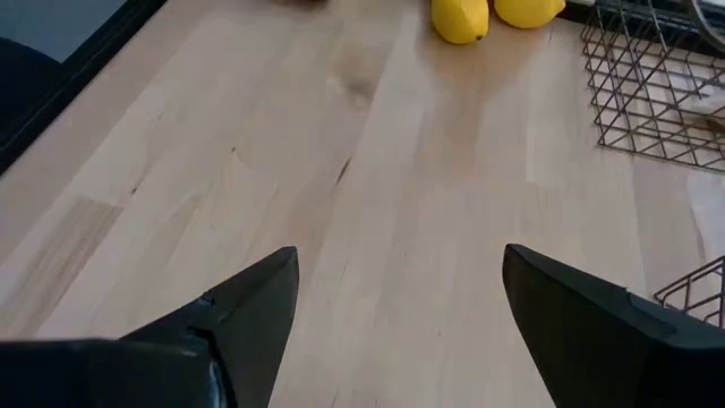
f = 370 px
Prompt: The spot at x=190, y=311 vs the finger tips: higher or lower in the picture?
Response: lower

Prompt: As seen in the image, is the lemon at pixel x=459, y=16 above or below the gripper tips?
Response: above

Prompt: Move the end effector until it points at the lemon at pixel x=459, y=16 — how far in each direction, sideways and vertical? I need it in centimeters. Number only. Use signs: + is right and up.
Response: [+8.4, +10.2]

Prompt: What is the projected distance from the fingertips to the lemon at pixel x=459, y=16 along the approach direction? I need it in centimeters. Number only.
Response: 29.8

